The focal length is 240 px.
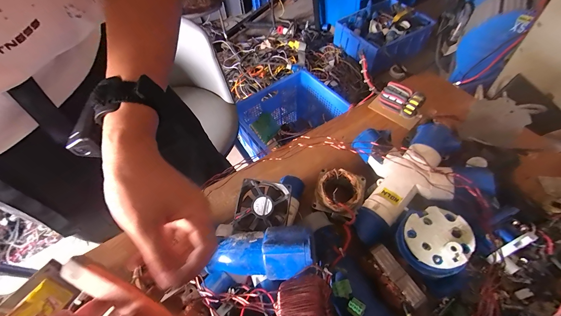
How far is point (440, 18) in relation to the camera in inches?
55.91

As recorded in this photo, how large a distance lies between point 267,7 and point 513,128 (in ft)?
7.028

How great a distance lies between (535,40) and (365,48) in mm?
795

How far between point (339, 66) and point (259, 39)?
710 millimetres

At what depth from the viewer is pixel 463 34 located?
1.288 metres

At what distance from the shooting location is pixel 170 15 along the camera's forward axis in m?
0.259

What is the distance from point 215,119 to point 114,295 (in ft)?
2.407

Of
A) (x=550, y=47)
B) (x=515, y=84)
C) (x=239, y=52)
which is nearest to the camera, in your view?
(x=550, y=47)

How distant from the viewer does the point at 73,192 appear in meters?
0.405

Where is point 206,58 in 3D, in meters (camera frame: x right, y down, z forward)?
(-0.276, -0.367, 0.886)

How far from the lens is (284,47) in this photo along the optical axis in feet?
5.778

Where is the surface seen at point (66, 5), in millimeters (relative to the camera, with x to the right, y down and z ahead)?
(-210, -150, 234)

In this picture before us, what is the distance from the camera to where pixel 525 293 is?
1.093 feet

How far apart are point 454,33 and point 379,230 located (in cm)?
153.7

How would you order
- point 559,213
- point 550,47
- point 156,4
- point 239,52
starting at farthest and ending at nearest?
point 239,52, point 550,47, point 559,213, point 156,4

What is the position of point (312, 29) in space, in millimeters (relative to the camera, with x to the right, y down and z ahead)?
(252, -1014, 1879)

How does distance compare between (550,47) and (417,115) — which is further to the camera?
(550,47)

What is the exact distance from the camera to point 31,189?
0.375 metres

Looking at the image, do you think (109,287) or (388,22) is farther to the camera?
(388,22)

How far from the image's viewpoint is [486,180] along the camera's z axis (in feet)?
1.011

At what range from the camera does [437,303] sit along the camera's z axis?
338 millimetres

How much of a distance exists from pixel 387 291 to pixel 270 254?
0.150 m
